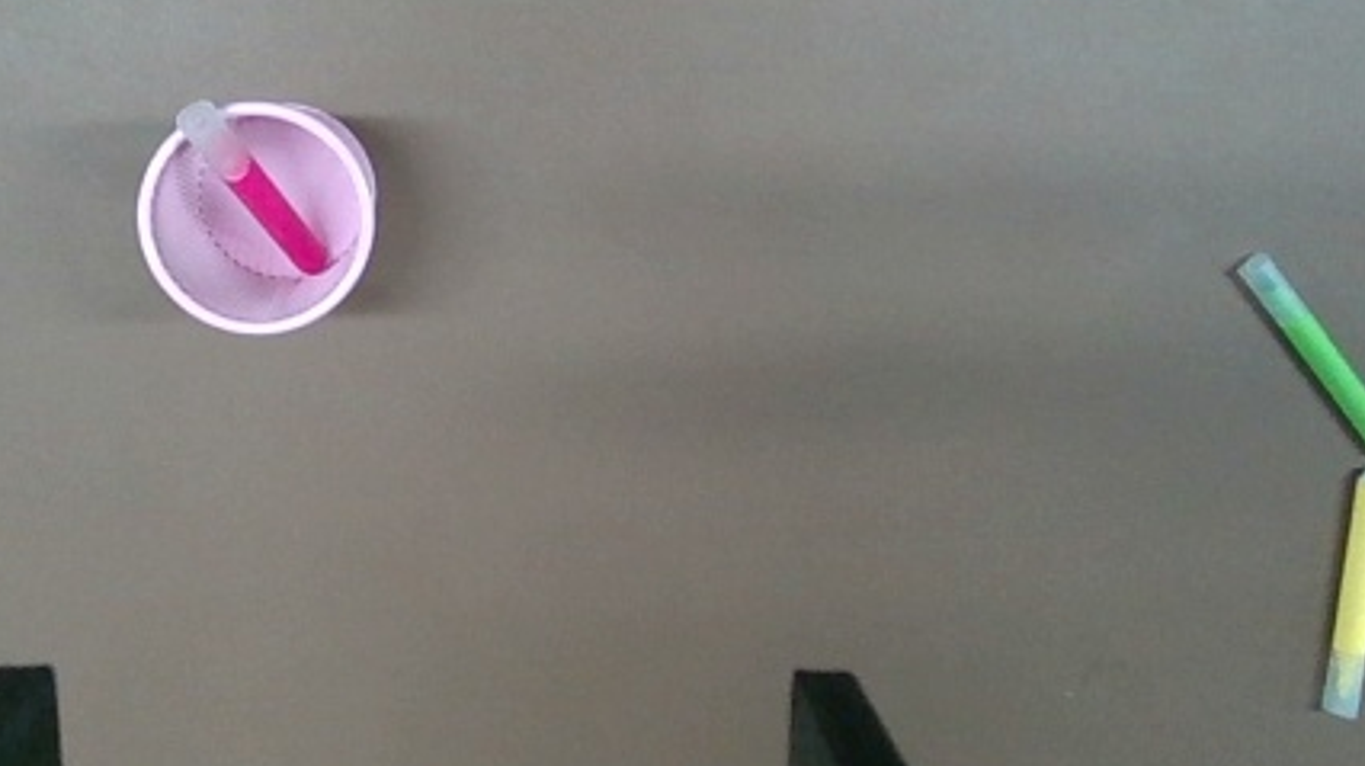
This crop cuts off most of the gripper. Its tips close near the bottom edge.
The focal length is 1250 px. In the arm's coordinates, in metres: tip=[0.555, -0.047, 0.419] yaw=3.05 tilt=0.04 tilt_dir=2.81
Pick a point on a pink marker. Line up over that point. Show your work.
Pink marker: pixel (206, 126)
Where the gripper would land: (448, 321)
Gap right in the image ≈ -0.086 m
Gap up in the image ≈ 0.091 m
Image right, in the arm's axes = (cos(yaw), sin(yaw)) = (cos(3.05), sin(3.05)) = (-0.996, 0.091)
Image up, in the arm's axes = (-sin(yaw), cos(yaw)) = (-0.091, -0.996)
Move = gap right × image right + gap up × image up = -0.086 × (-0.996, 0.091) + 0.091 × (-0.091, -0.996) = (0.077, -0.098) m
Goal = tip + move = (0.555, -0.047) + (0.077, -0.098) = (0.632, -0.145) m
Length of the move = √(0.077² + (-0.098)²) = 0.125 m
Already lined up (within 0.02 m)? 0.125 ≥ 0.02, so no
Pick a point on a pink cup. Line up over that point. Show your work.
Pink cup: pixel (213, 254)
Where the gripper would land: (448, 321)
Gap right in the image ≈ -0.104 m
Gap up in the image ≈ 0.036 m
Image right, in the arm's axes = (cos(yaw), sin(yaw)) = (cos(3.05), sin(3.05)) = (-0.996, 0.091)
Image up, in the arm's axes = (-sin(yaw), cos(yaw)) = (-0.091, -0.996)
Move = gap right × image right + gap up × image up = -0.104 × (-0.996, 0.091) + 0.036 × (-0.091, -0.996) = (0.100, -0.045) m
Goal = tip + move = (0.555, -0.047) + (0.100, -0.045) = (0.655, -0.092) m
Length of the move = √(0.100² + (-0.045)²) = 0.110 m
Already lined up (within 0.02 m)? 0.110 ≥ 0.02, so no
